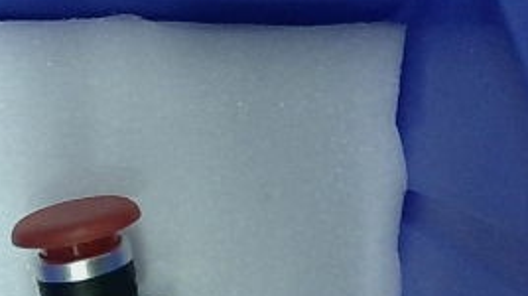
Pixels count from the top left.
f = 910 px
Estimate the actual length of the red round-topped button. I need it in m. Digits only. 0.037
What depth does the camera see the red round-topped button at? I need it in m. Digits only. 0.258
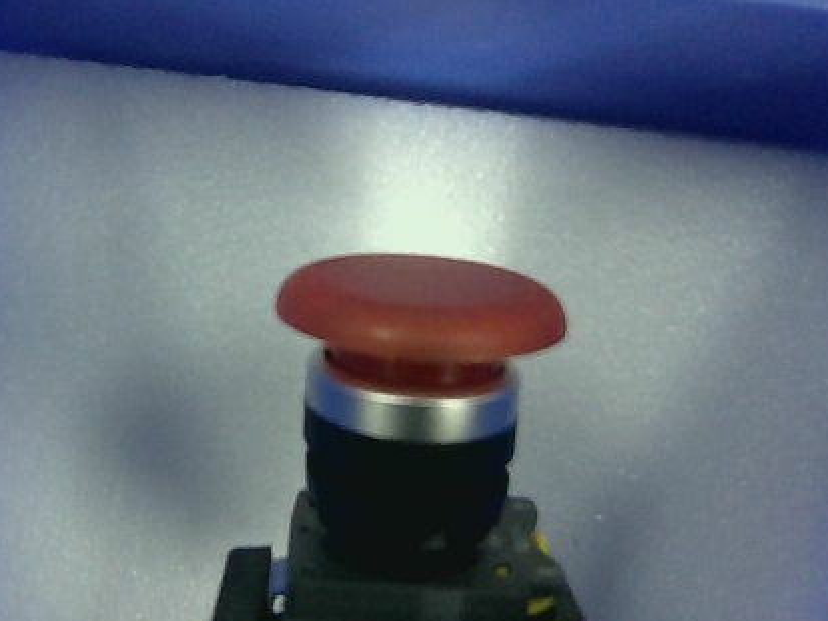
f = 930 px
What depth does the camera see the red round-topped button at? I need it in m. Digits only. 0.128
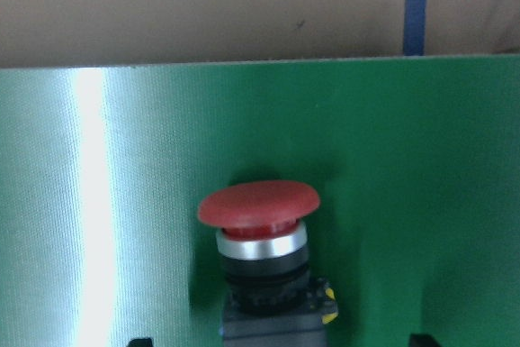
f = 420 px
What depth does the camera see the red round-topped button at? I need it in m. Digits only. 0.130
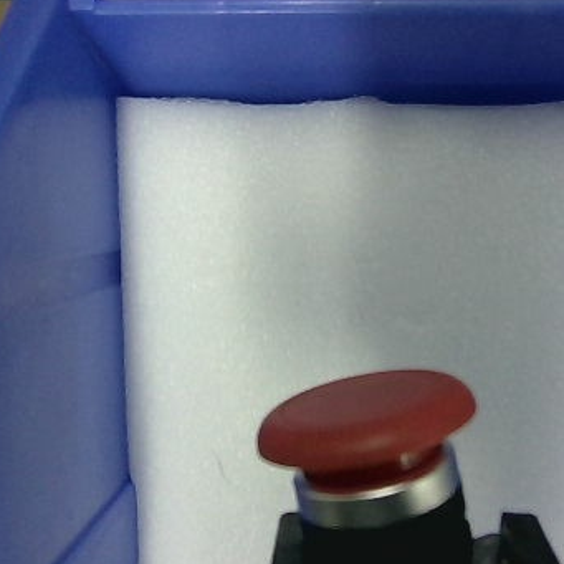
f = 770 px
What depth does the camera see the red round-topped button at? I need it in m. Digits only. 0.146
